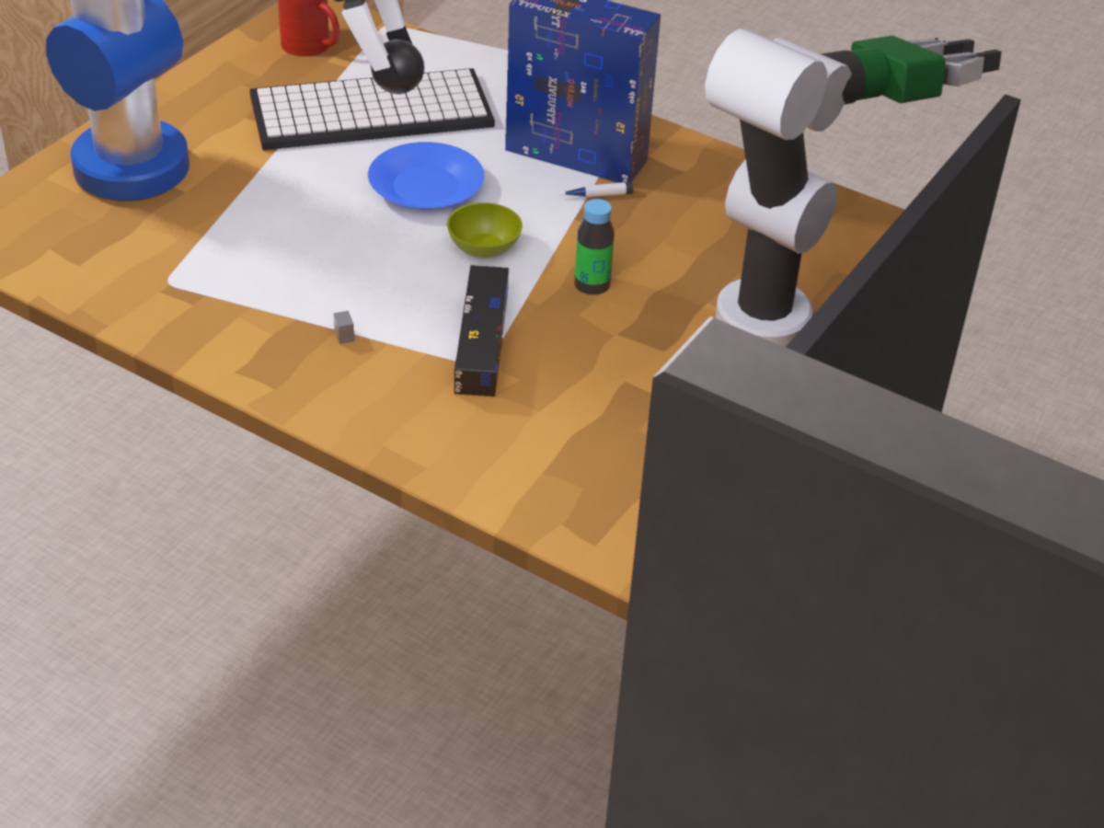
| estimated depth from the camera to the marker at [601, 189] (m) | 2.20 |
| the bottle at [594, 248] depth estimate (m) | 2.02 |
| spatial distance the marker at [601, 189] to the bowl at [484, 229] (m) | 0.16 |
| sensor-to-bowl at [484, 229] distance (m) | 2.14 |
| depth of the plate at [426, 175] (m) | 2.22 |
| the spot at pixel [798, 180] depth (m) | 1.85 |
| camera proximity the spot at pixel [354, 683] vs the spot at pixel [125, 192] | spot at pixel [125, 192] |
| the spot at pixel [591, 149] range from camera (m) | 2.22 |
